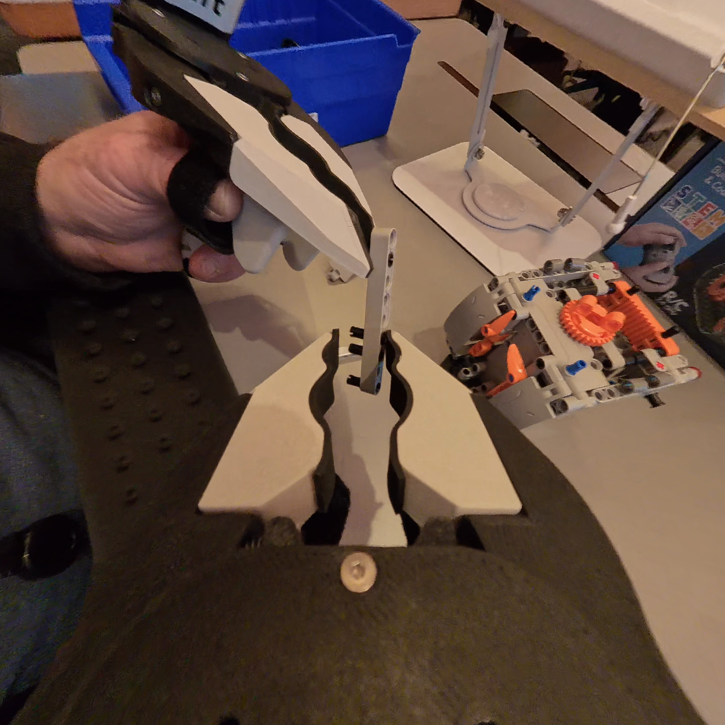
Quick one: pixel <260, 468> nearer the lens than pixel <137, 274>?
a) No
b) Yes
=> b) Yes
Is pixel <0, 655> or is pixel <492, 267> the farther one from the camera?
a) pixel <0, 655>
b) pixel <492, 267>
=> b) pixel <492, 267>
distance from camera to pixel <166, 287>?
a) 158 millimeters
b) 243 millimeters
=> b) 243 millimeters
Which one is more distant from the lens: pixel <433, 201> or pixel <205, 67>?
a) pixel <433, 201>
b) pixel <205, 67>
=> a) pixel <433, 201>
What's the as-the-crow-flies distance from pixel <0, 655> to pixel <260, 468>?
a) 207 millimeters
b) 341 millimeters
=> a) 207 millimeters
